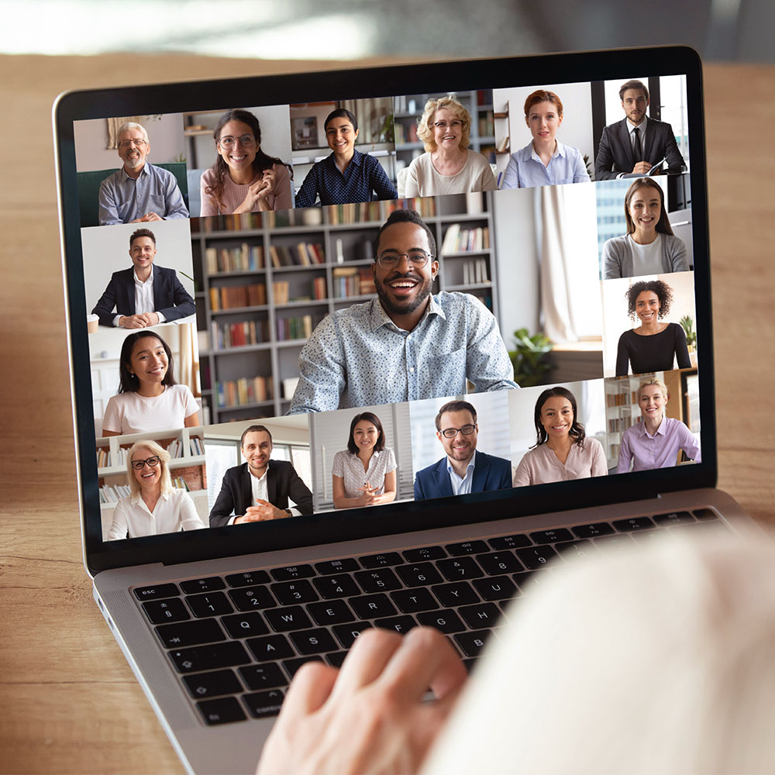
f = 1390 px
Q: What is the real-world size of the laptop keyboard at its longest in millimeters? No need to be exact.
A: That's around 250 mm.
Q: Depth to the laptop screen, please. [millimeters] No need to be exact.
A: 668 mm or so.
